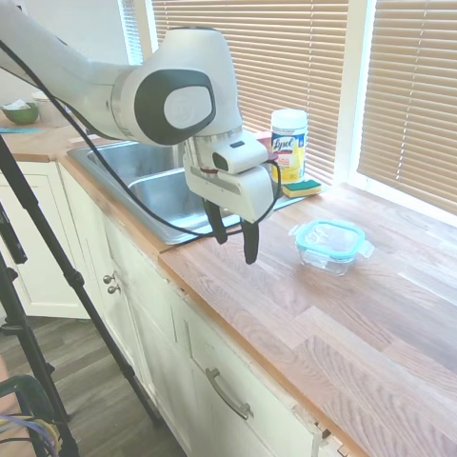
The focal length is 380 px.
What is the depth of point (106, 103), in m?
0.45
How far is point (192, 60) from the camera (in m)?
0.46
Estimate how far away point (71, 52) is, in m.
0.45
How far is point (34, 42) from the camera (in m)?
0.41
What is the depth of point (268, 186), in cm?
52.9
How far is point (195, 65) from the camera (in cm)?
45.7
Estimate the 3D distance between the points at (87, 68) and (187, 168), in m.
0.21
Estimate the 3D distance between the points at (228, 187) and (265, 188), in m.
0.06
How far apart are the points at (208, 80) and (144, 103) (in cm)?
8.9
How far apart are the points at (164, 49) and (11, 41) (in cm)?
15.2
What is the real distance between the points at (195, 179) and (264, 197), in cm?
16.1
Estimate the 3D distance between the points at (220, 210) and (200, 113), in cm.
23.0
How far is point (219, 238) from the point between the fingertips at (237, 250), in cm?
4.3
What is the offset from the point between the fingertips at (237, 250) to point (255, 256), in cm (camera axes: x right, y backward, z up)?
3.3, 3.5, -0.7
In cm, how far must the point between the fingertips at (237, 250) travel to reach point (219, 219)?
6.4
